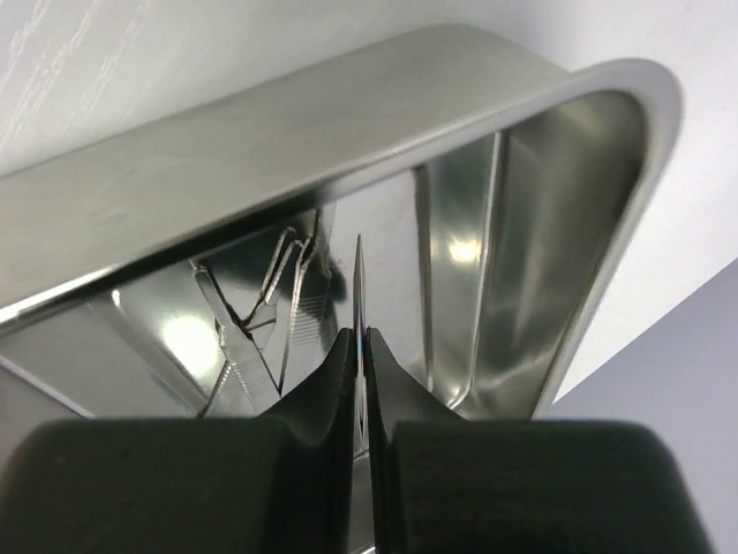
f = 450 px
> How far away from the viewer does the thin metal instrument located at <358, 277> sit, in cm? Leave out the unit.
14
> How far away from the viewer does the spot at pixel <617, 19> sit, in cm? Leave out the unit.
12
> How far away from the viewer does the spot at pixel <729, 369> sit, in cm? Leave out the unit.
36
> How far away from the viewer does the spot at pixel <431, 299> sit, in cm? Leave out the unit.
18
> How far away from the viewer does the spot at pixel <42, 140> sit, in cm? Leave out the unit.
8
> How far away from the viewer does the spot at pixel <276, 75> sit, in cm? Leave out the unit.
9
